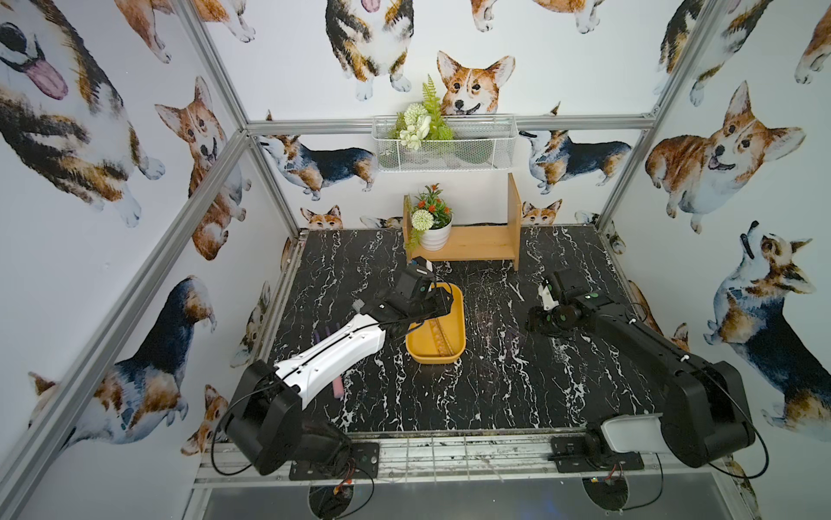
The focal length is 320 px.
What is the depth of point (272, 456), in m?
0.425
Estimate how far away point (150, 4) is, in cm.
64.6
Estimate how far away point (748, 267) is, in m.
0.704
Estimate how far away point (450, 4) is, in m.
0.750
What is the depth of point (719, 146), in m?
0.774
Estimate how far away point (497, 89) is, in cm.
89.7
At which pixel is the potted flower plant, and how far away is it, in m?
(431, 218), 0.954 m
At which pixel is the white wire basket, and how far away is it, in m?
(404, 143), 0.848 m
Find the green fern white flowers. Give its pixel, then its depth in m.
(417, 123), 0.810 m
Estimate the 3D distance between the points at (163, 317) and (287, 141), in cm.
59.7
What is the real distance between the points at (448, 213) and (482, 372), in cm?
47.8
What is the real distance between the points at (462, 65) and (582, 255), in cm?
74.3
